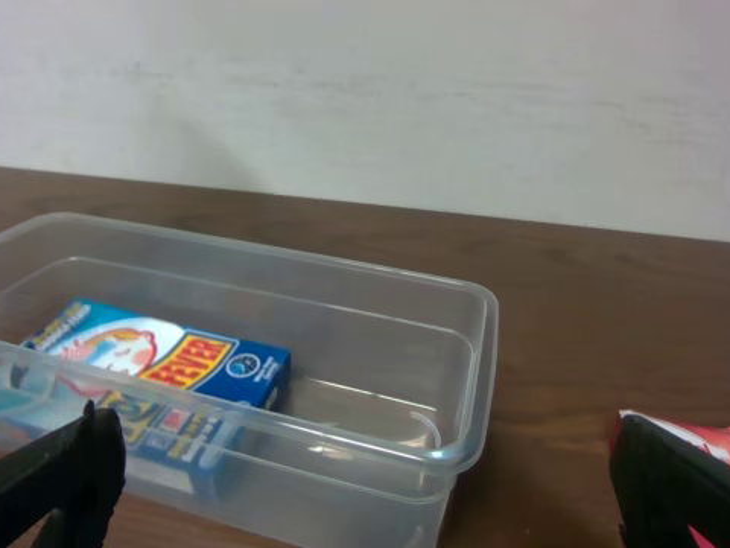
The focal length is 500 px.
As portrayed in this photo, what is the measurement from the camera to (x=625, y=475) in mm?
91

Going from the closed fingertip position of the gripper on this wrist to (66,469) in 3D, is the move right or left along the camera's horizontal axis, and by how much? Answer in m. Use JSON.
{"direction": "left", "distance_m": 0.048}

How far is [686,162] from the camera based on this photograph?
1.733 ft

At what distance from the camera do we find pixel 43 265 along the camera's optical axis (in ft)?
1.105

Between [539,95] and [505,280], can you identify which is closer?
[505,280]

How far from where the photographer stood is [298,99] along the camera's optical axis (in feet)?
1.883

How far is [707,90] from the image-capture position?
0.491m

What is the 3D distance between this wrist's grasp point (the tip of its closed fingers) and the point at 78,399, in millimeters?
202

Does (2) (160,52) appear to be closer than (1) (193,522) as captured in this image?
No

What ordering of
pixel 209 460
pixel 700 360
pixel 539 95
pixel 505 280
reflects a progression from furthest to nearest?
pixel 539 95 > pixel 505 280 > pixel 700 360 > pixel 209 460

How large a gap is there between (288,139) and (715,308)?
0.486 m

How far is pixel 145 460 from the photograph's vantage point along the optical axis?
24.4 cm

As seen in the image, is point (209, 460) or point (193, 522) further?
point (193, 522)

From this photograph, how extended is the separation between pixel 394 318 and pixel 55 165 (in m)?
0.618

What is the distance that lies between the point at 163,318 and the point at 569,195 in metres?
0.454

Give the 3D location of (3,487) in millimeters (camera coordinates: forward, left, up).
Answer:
(66, 48, -29)

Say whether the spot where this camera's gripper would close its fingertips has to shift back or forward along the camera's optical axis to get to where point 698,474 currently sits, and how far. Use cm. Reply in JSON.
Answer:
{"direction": "back", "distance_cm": 2.3}

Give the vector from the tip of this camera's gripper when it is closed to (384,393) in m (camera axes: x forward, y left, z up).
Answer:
(0.245, -0.013, -0.048)

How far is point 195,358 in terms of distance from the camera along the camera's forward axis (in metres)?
0.317

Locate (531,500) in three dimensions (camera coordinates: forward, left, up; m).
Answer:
(0.278, -0.094, -0.128)

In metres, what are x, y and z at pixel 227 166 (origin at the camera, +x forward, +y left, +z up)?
(0.635, 0.177, 0.138)

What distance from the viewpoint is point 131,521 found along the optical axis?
0.851ft

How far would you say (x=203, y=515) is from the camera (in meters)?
0.262

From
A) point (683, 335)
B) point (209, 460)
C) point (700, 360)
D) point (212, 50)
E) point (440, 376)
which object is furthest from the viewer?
point (212, 50)

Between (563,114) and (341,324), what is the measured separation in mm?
369

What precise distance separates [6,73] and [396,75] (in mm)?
507
